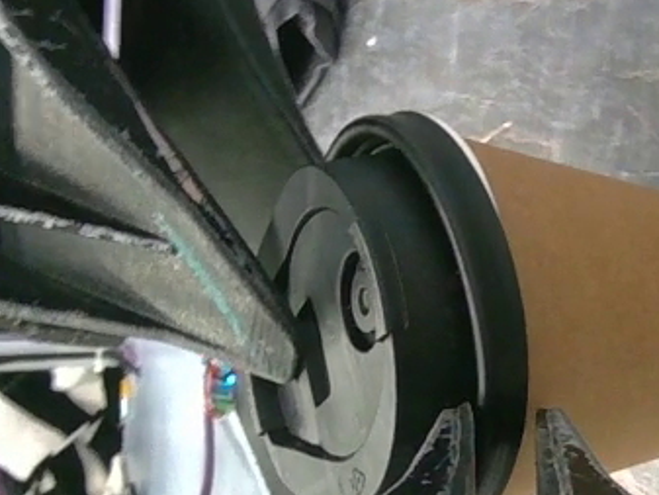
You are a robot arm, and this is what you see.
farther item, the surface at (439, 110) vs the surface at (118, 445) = surface at (118, 445)
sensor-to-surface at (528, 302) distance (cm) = 14
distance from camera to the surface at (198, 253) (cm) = 18
